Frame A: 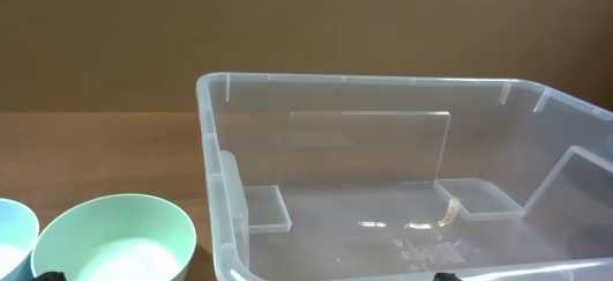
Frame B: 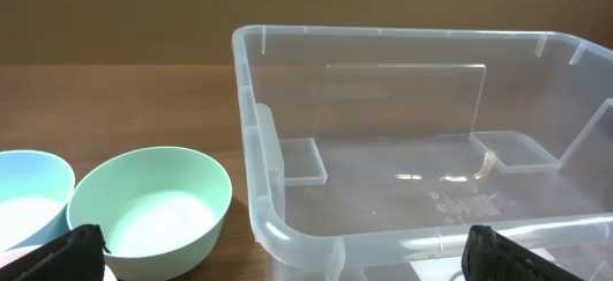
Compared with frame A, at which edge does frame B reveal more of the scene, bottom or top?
bottom
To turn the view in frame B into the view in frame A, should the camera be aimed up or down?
up
